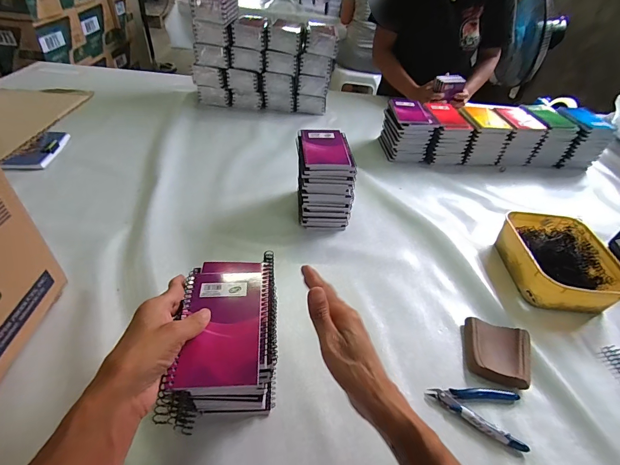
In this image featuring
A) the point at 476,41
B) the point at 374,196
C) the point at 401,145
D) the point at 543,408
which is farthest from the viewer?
the point at 476,41

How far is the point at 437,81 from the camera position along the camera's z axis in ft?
3.520

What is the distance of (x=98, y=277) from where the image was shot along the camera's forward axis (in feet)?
1.723

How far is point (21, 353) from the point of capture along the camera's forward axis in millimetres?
420

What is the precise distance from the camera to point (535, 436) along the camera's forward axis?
1.357ft

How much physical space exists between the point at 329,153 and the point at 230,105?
61.1 cm

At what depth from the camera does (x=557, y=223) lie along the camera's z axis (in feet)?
2.181

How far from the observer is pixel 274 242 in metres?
0.627

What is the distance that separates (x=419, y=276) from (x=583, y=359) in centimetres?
26.0

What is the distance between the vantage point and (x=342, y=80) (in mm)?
2300

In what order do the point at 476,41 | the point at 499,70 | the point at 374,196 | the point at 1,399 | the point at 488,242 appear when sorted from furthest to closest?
the point at 499,70, the point at 476,41, the point at 374,196, the point at 488,242, the point at 1,399

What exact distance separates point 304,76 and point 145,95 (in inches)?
20.39

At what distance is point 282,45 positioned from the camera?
961 millimetres

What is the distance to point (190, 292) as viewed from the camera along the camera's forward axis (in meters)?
0.364

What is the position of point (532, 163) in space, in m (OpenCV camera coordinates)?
(0.639, -0.197, 0.952)

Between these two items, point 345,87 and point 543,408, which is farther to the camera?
point 345,87

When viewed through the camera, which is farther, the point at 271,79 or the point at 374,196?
the point at 271,79

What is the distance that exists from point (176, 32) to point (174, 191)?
2.227m

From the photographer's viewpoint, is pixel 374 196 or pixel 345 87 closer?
pixel 374 196

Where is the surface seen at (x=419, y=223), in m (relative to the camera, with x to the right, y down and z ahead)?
(0.234, -0.018, 0.705)

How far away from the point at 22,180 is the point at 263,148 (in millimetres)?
531

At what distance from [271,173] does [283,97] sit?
38.6 centimetres

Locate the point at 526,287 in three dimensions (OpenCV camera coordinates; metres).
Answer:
(0.378, 0.097, 0.578)
